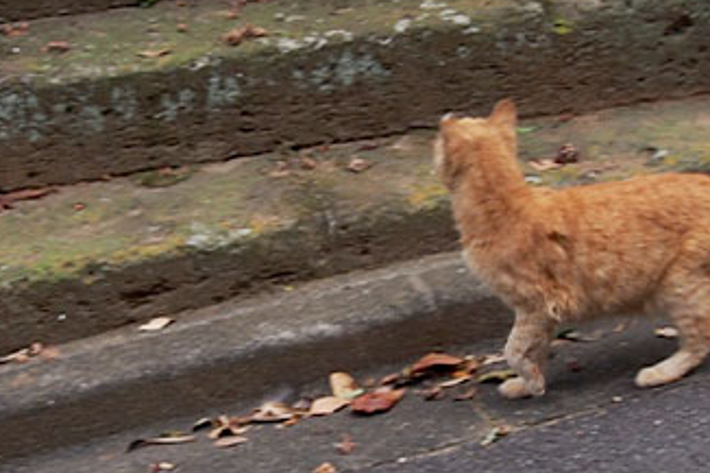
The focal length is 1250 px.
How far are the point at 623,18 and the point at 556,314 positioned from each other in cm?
149

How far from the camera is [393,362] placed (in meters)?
3.58

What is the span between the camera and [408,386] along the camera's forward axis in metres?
3.50

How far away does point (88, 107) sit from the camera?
156 inches

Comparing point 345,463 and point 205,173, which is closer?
point 345,463

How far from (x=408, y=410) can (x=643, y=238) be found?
78 centimetres

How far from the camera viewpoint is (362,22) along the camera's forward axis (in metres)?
4.18

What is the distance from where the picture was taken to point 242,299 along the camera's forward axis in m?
3.69

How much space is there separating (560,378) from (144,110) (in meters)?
1.58

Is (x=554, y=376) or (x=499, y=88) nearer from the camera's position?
(x=554, y=376)

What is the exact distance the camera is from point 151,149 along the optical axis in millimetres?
4071

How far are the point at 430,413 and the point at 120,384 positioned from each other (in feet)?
2.74

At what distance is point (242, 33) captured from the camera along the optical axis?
4.12 meters

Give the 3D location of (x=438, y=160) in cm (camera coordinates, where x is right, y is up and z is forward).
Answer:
(22, 20, 326)

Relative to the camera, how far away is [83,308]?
11.7ft

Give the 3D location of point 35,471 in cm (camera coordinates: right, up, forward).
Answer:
(-84, -62, 333)

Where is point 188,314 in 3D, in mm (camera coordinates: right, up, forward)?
(-484, -228, 3653)

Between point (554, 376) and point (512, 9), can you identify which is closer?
point (554, 376)

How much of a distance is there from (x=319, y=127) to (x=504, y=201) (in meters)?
1.14

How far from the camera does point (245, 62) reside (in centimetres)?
403

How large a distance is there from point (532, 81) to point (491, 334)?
3.42ft
